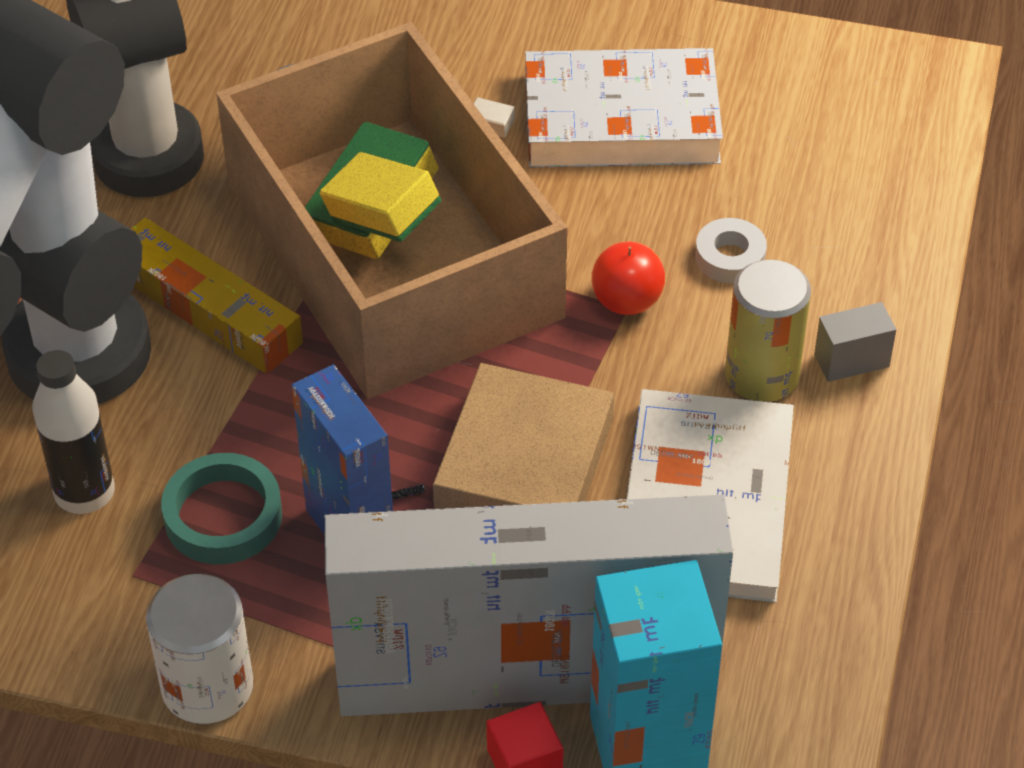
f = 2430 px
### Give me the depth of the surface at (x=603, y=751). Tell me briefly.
The surface at (x=603, y=751) sits 1.90 metres from the camera.

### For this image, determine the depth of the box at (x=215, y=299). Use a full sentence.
From where the picture was taken, the box at (x=215, y=299) is about 2.17 metres away.

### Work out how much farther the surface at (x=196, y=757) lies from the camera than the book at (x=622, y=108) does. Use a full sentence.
The depth of the surface at (x=196, y=757) minus the depth of the book at (x=622, y=108) comes out to 0.64 metres.

